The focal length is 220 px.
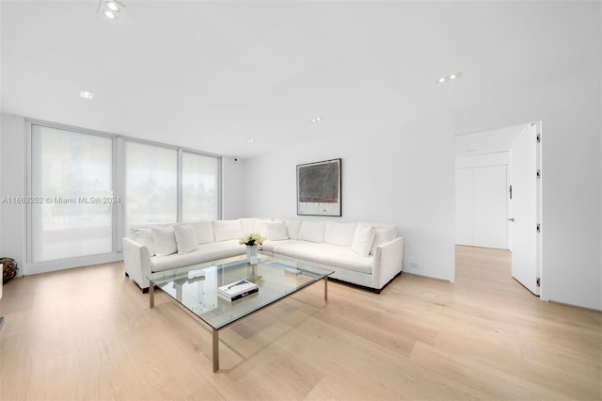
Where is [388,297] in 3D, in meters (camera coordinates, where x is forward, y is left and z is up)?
(2.63, -1.06, -1.19)

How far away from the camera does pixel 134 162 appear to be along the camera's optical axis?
4.39 metres

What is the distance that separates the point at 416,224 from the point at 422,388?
8.06ft

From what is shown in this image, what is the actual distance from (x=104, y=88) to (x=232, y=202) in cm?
389

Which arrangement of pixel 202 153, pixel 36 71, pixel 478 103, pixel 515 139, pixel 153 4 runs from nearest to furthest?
pixel 153 4
pixel 36 71
pixel 478 103
pixel 515 139
pixel 202 153

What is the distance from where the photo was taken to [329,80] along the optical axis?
2.27 m

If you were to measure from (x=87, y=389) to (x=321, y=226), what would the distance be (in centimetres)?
342

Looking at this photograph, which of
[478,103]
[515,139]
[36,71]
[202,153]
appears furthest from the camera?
[202,153]

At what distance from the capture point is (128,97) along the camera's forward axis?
103 inches

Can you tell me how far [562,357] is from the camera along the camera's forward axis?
162cm

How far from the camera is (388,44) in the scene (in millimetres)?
1760

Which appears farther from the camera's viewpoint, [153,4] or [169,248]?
[169,248]

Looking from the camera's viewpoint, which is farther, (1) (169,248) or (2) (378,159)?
(2) (378,159)

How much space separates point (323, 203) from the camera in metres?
4.52

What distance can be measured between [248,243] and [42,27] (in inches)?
101

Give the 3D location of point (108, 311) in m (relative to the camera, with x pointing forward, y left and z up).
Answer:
(2.30, 2.06, -1.18)

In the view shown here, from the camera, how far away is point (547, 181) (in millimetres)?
2496

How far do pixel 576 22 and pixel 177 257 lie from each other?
179 inches

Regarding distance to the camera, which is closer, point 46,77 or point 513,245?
point 46,77

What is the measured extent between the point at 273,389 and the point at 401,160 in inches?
135

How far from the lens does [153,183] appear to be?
465 centimetres

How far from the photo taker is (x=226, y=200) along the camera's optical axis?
19.4 ft

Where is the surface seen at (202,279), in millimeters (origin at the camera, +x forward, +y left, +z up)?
(2426, 1107, -885)
